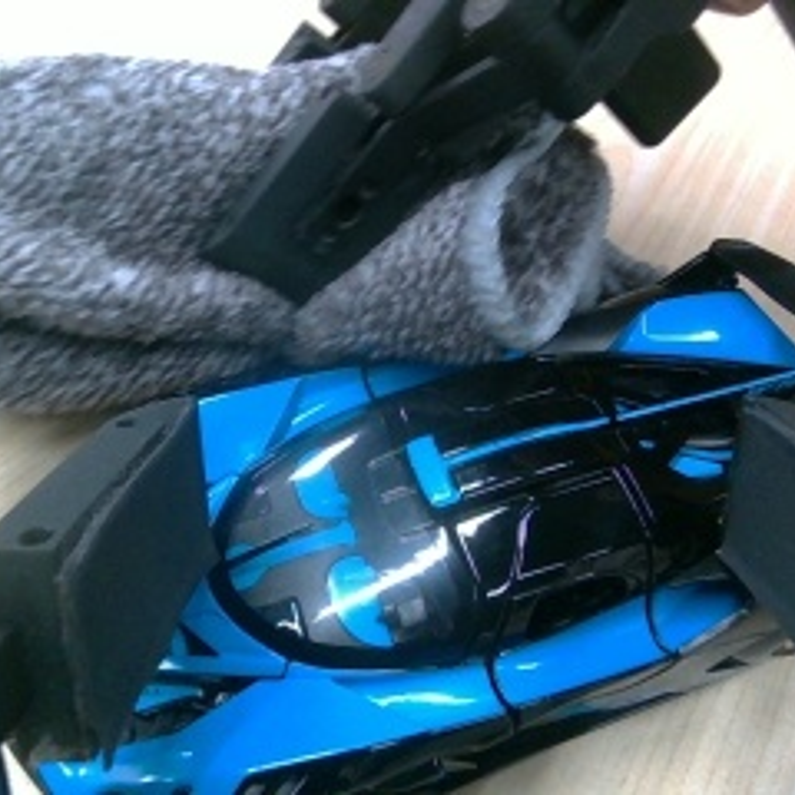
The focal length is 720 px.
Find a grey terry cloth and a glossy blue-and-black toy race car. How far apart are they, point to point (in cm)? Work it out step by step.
Grey terry cloth: pixel (1, 283), depth: about 10.8 cm
Glossy blue-and-black toy race car: pixel (468, 591), depth: about 9.8 cm
Offset in the image plane: about 8.2 cm
Depth offset = 10.8 - 9.8 = 1.0 cm
Total distance = sqrt(offset in the image plane^2 + depth offset^2) = sqrt(8.2^2 + 1.0^2) = 8.3 cm
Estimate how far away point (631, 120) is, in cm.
12.5
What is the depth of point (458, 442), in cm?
10.7
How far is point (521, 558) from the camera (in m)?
0.099
